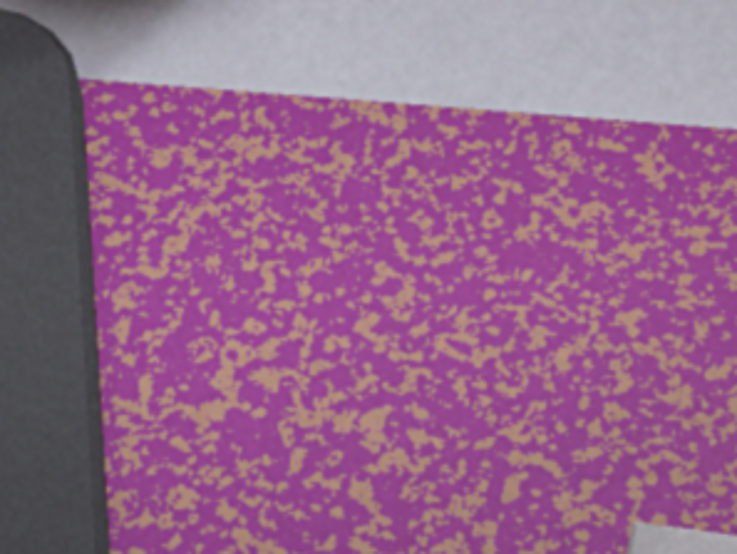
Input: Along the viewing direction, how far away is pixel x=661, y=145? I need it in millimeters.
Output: 593 mm
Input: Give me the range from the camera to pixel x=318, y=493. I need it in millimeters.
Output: 546 mm
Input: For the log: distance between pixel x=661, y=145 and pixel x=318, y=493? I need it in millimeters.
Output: 106 mm
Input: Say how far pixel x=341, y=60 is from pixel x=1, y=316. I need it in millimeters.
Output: 95 mm
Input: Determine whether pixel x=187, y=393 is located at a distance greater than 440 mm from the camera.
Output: yes
